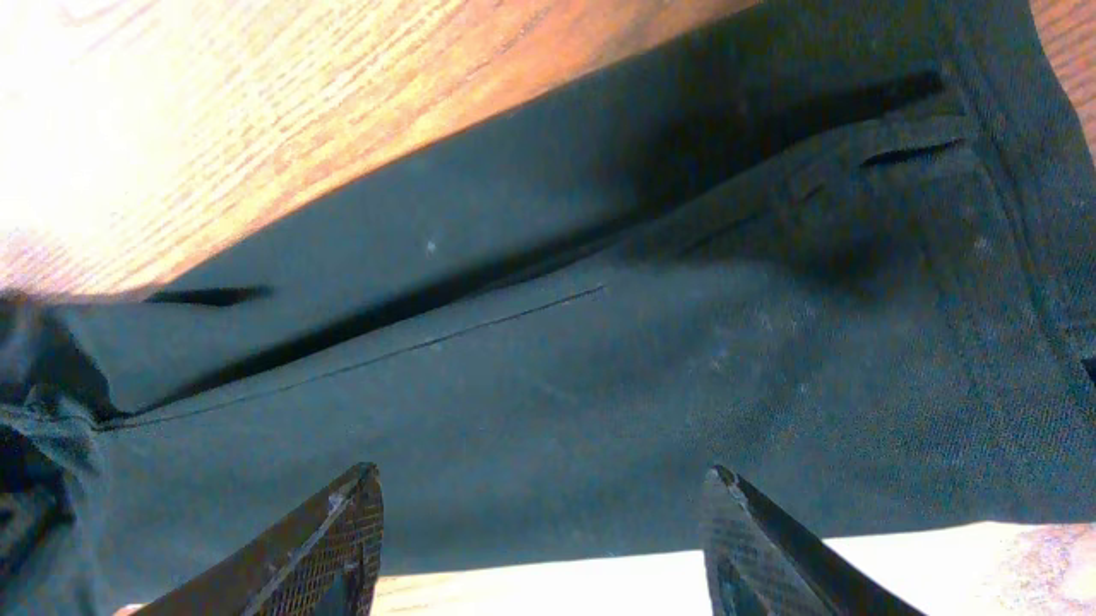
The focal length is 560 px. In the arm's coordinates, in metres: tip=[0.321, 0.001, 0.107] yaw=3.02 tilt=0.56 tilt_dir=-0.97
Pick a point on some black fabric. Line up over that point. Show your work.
Black fabric: pixel (732, 264)
Where the gripper would land: (665, 397)
Offset right in the image ≈ 0.022 m
Offset up in the image ≈ 0.047 m
Image right, in the arm's axes = (cos(yaw), sin(yaw)) = (cos(3.02), sin(3.02)) = (-0.993, 0.121)
Image up, in the arm's axes = (-sin(yaw), cos(yaw)) = (-0.121, -0.993)
Move = offset right × image right + offset up × image up = 0.022 × (-0.993, 0.121) + 0.047 × (-0.121, -0.993) = (-0.028, -0.044) m
New position = tip + move = (0.321, 0.001) + (-0.028, -0.044) = (0.293, -0.043) m
Length of the move = √((-0.028)² + (-0.044)²) = 0.052 m
Lined up already (within 0.02 m)? 0.052 ≥ 0.02, so no
